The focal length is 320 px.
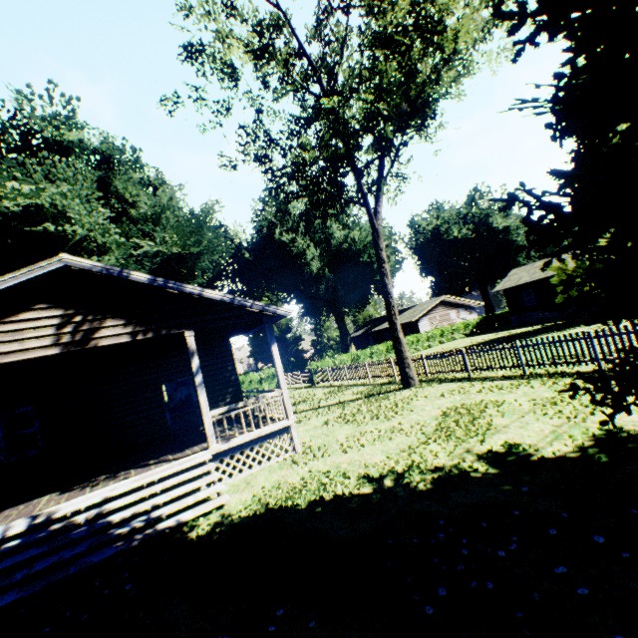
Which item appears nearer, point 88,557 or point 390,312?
point 88,557

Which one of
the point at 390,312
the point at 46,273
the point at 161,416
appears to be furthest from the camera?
the point at 390,312

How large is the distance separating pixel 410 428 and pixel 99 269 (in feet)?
31.9

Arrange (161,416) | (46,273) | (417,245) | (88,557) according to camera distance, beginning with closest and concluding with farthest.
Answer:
(88,557) < (46,273) < (161,416) < (417,245)

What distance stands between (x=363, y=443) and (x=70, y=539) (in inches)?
281

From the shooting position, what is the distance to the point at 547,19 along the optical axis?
14.7ft

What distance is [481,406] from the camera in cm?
1027

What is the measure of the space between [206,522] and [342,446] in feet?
14.1

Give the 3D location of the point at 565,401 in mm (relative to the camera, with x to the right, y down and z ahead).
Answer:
(6792, 2264, 8781)

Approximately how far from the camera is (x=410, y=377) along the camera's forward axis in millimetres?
16047

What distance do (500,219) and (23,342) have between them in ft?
184

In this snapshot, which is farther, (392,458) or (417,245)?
(417,245)

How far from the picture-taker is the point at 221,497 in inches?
302

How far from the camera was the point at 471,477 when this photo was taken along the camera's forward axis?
6.10 metres

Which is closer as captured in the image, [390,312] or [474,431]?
[474,431]

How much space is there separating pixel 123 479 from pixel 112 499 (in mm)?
745

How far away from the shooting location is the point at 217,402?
14.0m

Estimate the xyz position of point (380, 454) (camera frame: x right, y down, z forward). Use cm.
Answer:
(161, 355, 839)

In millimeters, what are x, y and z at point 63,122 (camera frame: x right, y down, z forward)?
(-20152, -15516, 25141)

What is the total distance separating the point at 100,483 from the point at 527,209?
37.4ft

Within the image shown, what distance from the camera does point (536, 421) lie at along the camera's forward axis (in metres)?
7.98

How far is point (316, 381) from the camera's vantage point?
27.5m

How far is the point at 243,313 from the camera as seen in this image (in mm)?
10227
